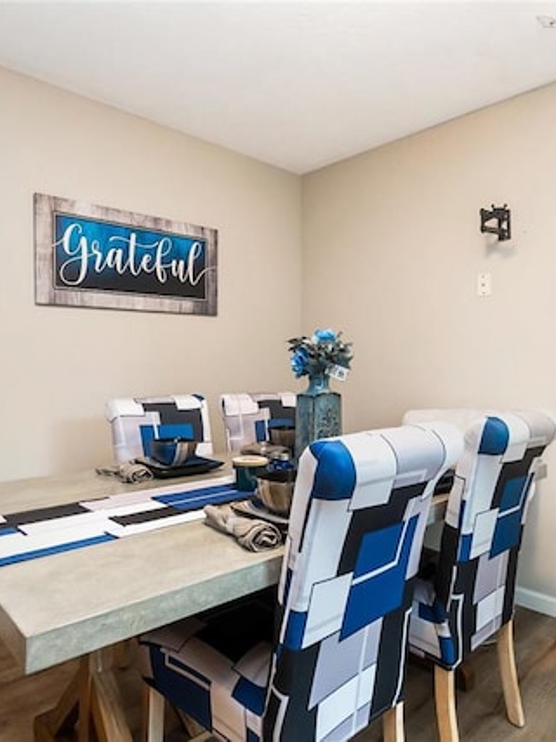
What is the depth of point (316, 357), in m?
1.59
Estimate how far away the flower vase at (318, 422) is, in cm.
158.6
